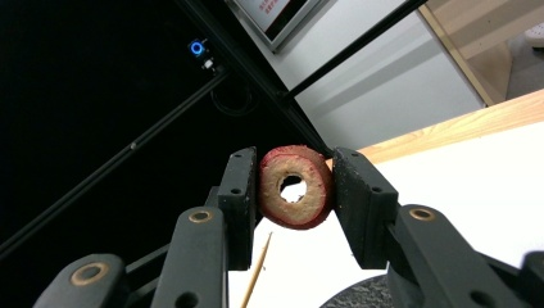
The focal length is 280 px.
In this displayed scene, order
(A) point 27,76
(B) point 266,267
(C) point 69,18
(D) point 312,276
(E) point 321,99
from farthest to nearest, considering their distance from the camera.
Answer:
(E) point 321,99, (C) point 69,18, (A) point 27,76, (B) point 266,267, (D) point 312,276

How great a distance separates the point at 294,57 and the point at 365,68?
44.0 cm

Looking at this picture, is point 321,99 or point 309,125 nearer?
point 309,125

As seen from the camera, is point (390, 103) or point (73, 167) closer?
point (73, 167)

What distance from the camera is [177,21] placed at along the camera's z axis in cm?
148.6

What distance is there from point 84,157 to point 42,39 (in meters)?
0.524

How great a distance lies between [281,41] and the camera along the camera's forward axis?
5.390ft

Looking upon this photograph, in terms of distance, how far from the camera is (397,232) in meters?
0.066

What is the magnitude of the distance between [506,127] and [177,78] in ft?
4.589

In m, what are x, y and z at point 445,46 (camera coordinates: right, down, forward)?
(0.743, -0.456, 1.179)

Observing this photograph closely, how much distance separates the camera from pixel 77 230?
3.668ft

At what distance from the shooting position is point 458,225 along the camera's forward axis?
9.66 inches

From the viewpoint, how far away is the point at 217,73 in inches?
60.72

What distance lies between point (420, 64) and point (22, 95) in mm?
1692

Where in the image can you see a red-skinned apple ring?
(308, 198)

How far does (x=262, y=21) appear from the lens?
1.639 metres

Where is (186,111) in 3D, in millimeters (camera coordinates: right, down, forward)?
(-435, -220, 1431)

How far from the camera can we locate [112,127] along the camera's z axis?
1246 millimetres
